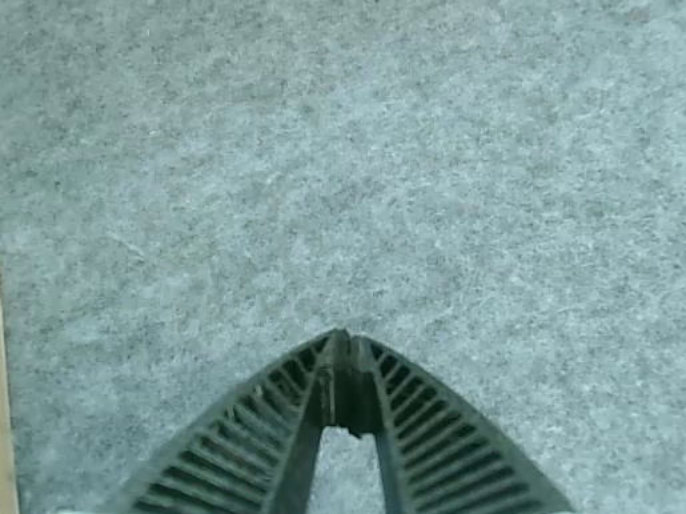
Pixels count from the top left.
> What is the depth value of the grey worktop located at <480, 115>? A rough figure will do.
21 centimetres
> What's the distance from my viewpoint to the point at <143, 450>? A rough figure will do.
18 centimetres
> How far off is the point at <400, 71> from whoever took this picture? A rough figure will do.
22 centimetres
